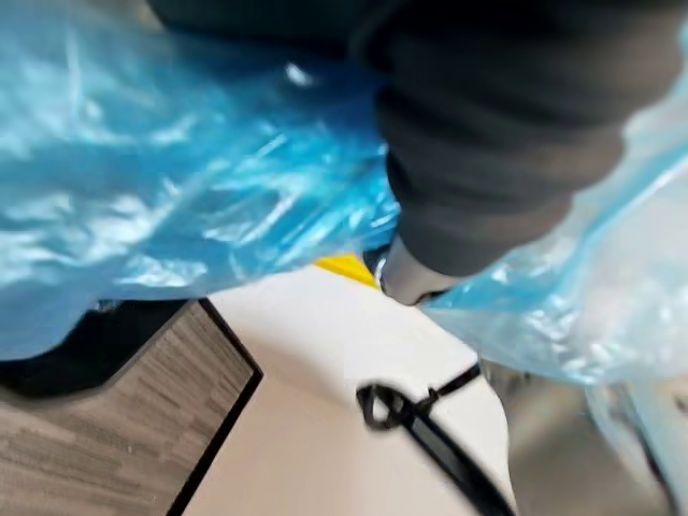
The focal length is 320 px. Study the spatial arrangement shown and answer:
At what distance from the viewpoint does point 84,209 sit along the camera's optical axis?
0.075 meters

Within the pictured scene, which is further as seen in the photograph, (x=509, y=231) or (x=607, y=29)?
(x=509, y=231)

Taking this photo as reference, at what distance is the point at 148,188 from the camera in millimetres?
76

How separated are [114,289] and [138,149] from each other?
2.17 inches

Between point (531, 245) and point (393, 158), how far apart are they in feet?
0.156

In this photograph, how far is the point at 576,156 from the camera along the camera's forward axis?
1.89 inches

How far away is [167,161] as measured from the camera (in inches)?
2.81

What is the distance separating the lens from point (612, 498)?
14.6 centimetres

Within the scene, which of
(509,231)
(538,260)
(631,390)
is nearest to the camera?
(509,231)

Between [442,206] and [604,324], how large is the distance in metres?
0.073

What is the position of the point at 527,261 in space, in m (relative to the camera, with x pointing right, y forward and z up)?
(0.050, 0.094, 0.002)

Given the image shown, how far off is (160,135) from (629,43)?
0.249ft

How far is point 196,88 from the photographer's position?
6.0 centimetres

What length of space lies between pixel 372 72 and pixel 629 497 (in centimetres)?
19.9

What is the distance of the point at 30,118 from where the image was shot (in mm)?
58

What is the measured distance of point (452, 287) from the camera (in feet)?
0.329

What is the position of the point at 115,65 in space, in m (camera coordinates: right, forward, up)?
(-0.041, 0.056, 0.035)

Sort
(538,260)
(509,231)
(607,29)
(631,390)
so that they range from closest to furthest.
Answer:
1. (607,29)
2. (509,231)
3. (538,260)
4. (631,390)

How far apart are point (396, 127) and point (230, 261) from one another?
0.233ft

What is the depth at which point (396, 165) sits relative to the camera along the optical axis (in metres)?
0.070

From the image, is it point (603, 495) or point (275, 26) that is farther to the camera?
point (603, 495)

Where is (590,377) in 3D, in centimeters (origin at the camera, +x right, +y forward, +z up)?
(7.8, 10.7, -3.6)
